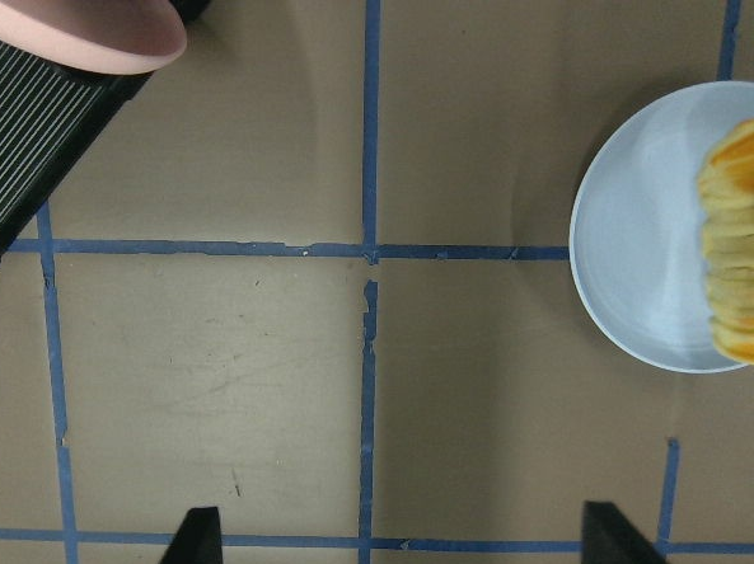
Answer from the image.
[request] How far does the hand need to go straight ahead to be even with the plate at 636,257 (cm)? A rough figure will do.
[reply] Around 28 centimetres to go.
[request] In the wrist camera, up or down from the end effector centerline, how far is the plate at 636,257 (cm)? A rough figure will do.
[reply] It's 6 centimetres up.
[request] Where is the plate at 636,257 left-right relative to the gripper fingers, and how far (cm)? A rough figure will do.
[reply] Best guess: 19 centimetres to the right.
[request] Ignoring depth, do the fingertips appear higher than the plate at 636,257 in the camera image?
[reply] No.
